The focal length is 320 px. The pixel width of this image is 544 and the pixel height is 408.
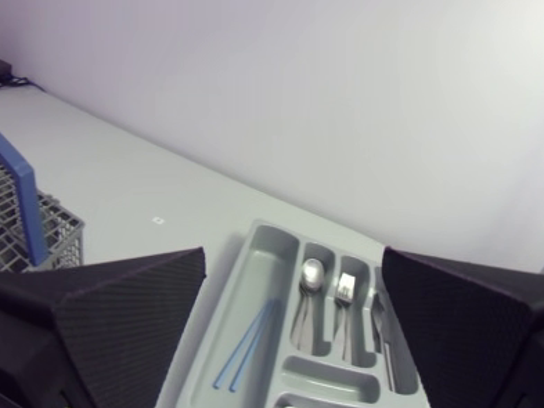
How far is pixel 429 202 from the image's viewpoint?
2.275ft

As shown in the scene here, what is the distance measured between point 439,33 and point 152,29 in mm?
673

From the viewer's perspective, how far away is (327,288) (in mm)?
483

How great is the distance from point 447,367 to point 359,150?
65.7 centimetres

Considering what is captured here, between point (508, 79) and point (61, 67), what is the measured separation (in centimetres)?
123.1

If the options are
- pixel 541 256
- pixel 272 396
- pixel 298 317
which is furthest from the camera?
pixel 541 256

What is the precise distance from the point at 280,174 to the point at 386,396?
1.784 feet

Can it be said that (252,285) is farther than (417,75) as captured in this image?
No

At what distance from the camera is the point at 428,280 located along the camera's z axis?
76 mm

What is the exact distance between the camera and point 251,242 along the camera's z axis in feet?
1.577

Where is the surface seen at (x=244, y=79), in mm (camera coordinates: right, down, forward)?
(-65, -278, 666)

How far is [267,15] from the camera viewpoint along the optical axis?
594 mm

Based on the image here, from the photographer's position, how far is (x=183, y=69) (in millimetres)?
682

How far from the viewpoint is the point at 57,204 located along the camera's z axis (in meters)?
0.291

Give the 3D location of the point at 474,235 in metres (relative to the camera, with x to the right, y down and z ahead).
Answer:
(0.524, 0.095, 0.701)

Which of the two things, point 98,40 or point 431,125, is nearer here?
point 431,125

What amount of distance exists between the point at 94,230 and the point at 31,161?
0.256 m

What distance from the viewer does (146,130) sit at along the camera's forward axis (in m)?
0.773

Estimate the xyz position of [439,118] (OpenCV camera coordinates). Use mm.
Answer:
(370, -186, 609)

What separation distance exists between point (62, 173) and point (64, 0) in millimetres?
608

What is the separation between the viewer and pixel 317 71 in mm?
628

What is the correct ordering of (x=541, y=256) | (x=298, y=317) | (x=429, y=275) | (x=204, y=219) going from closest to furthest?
(x=429, y=275) < (x=298, y=317) < (x=204, y=219) < (x=541, y=256)

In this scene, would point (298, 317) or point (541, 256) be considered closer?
point (298, 317)
